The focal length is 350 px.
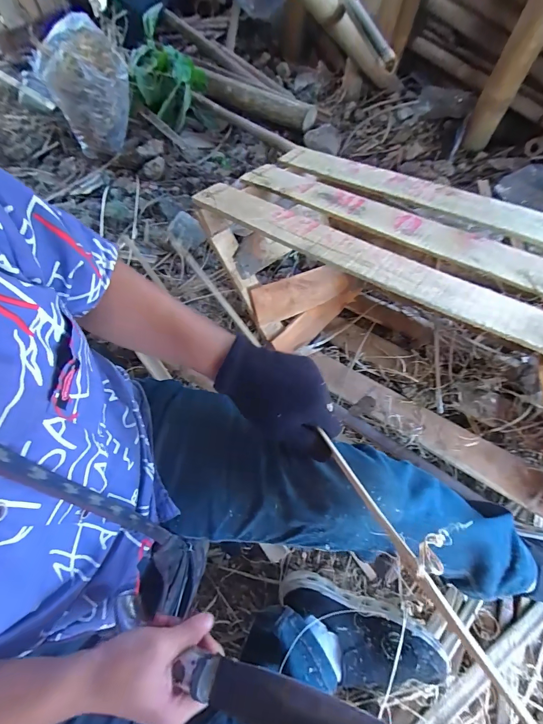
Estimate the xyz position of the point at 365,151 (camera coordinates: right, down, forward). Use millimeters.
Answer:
(312, -695, 1177)

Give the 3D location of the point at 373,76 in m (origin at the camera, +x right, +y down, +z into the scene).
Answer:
(0.344, -0.964, 1.209)

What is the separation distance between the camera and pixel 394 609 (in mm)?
545

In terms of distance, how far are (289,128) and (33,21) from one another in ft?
4.336

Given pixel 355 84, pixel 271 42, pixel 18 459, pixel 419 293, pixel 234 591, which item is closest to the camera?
pixel 18 459

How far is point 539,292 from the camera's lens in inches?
19.01

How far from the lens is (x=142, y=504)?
15.29 inches

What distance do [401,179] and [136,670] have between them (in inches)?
30.96

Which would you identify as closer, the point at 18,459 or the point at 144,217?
the point at 18,459

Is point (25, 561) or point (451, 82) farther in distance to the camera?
point (451, 82)

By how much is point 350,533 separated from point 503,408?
1.770ft

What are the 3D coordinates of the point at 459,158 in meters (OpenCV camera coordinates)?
(0.605, -0.655, 1.143)

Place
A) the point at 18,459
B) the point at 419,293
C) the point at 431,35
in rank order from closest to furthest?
the point at 18,459, the point at 419,293, the point at 431,35

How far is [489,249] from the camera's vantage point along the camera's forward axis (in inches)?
21.09

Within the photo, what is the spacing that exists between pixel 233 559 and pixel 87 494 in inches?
17.26

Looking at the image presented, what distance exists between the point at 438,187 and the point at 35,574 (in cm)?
77.9

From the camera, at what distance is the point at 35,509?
0.846ft

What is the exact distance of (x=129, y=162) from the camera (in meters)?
1.196

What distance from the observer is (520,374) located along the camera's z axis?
72.0 centimetres

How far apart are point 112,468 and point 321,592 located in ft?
1.421

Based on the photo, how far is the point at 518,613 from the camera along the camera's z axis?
56.7 cm

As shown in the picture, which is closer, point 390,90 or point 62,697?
point 62,697

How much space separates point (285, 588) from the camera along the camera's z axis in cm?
58.4
